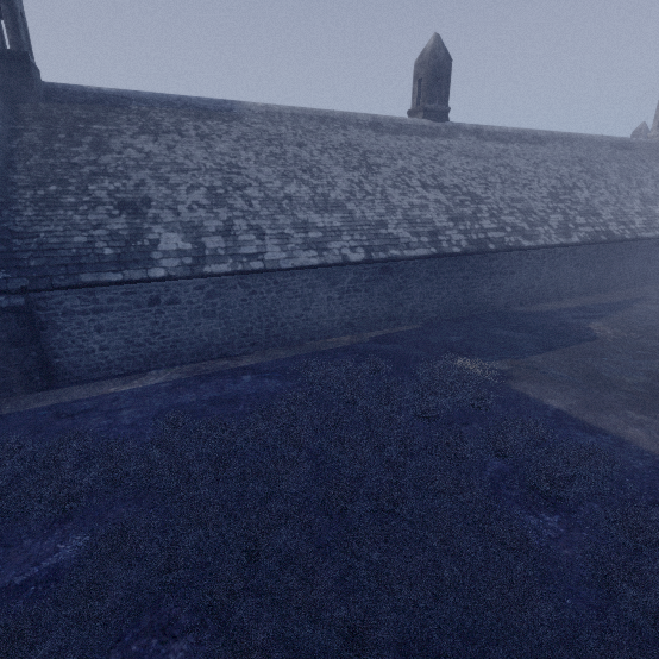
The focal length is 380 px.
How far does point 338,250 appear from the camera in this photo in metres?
13.8

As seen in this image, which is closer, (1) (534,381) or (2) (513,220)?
(1) (534,381)

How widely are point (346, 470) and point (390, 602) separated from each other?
2263mm

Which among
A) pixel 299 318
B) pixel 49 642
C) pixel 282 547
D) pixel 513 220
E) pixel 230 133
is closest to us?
pixel 49 642

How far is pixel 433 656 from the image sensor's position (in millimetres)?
4174

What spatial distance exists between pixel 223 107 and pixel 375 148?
7.10 metres

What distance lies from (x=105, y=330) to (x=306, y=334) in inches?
256

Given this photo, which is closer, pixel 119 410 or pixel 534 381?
pixel 119 410

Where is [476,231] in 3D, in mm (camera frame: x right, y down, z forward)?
(6391, -4314, 17144)

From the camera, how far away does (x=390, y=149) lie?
18.7 m

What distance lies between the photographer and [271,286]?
503 inches

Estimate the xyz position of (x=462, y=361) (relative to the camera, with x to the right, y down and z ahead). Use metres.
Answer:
(3.85, 0.92, 11.37)

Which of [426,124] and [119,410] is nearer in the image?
[119,410]

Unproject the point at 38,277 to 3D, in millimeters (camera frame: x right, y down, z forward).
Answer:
(-7743, -1379, 9704)

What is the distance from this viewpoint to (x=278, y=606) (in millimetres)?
4451

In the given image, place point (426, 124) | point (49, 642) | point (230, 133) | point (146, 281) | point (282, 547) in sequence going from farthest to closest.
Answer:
1. point (426, 124)
2. point (230, 133)
3. point (146, 281)
4. point (282, 547)
5. point (49, 642)

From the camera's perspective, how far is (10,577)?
4991mm

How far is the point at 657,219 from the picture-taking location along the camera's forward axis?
23546 millimetres

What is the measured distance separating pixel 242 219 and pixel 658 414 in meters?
12.8

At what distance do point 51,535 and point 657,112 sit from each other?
4390 cm

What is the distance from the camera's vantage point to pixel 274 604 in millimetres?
4394

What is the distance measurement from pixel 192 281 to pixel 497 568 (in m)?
10.2

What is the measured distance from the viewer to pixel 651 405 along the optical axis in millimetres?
9906
